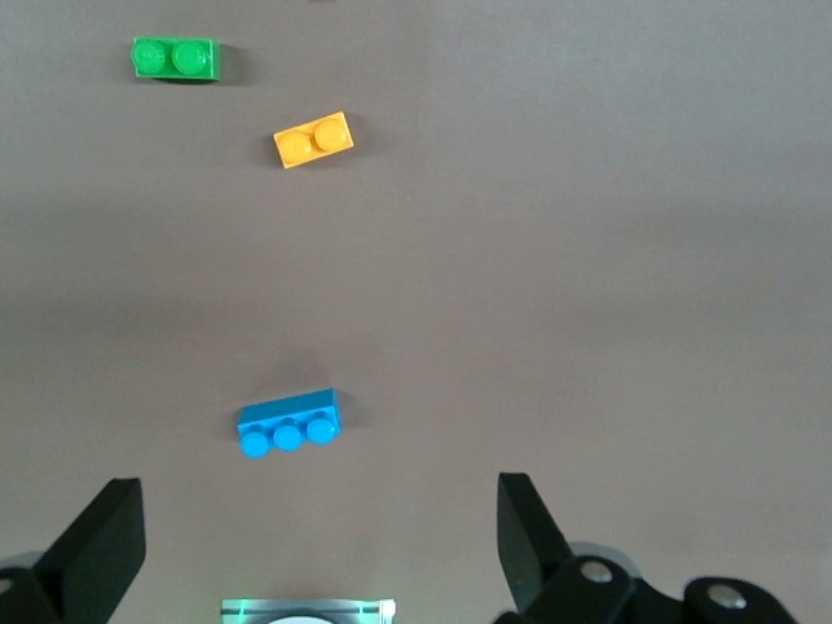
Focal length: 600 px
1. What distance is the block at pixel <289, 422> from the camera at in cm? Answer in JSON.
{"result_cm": 56.2}
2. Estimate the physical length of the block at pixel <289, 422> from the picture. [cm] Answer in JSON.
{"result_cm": 9.4}
